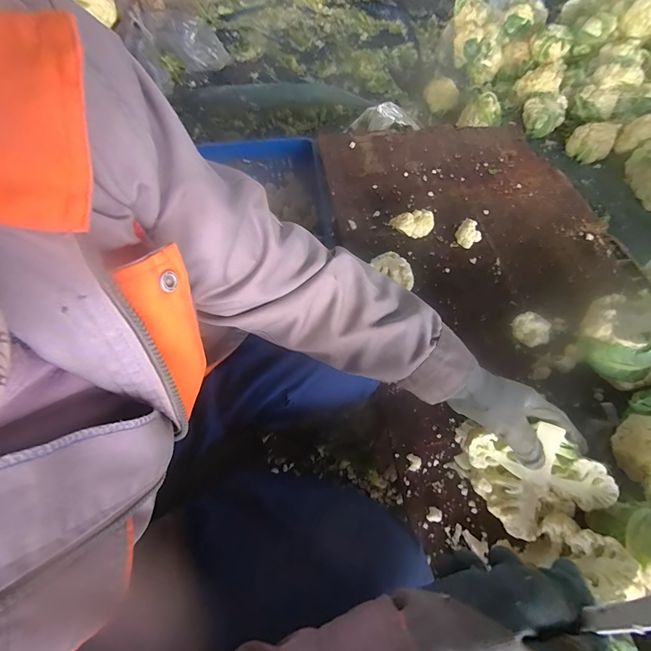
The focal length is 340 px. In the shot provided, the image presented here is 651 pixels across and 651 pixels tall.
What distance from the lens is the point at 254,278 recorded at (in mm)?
283

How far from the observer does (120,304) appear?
0.549ft

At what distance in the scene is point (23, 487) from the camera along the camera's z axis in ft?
0.455

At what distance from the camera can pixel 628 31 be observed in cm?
125.7

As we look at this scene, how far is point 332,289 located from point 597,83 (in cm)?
155.3

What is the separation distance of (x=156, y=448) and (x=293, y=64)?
7.202ft

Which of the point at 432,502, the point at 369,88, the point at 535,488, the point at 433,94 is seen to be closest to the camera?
the point at 535,488

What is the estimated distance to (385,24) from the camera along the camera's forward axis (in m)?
2.093

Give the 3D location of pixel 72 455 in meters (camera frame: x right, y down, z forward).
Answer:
(-0.118, 0.060, 0.158)

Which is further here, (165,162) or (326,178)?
(326,178)

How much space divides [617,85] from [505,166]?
90.0 cm

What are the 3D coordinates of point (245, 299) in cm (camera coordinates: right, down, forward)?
(-6.8, -2.2, 29.1)

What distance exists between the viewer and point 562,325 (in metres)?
0.533

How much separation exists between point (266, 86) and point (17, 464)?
1.913 metres

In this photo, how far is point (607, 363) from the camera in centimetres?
43.2

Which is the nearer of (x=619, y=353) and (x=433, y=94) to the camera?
(x=619, y=353)

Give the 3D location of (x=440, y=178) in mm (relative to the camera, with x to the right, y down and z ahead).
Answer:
(249, -319, 738)

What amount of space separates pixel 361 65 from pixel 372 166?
1457 mm

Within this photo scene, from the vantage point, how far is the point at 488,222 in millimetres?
672

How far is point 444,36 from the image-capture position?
184.1 cm

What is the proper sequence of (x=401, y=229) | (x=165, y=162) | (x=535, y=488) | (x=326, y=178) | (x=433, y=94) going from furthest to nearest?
(x=433, y=94), (x=326, y=178), (x=401, y=229), (x=535, y=488), (x=165, y=162)

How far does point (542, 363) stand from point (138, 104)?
549 millimetres

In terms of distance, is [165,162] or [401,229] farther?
[401,229]
